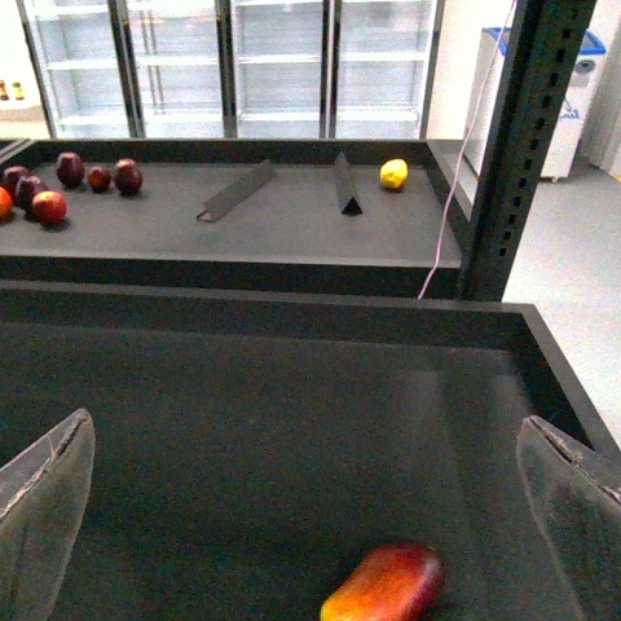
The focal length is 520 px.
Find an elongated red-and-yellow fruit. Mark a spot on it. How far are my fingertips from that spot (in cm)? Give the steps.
Where the fingertips would meet: pixel (303, 432), depth ≈ 10.0 cm
Elongated red-and-yellow fruit: pixel (384, 586), depth ≈ 43.2 cm
Forward = object depth − fingertip depth = 43.2 − 10.0 = 33.2 cm
Right of the fingertips ≈ 9.5 cm
Down from the fingertips ≈ 20.6 cm
Total distance = √(forward² + right² + down²) = √(33.2² + 9.5² + 20.6²) = 40.2 cm
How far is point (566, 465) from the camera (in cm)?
8.5
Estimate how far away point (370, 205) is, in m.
1.239
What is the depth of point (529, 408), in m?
0.684
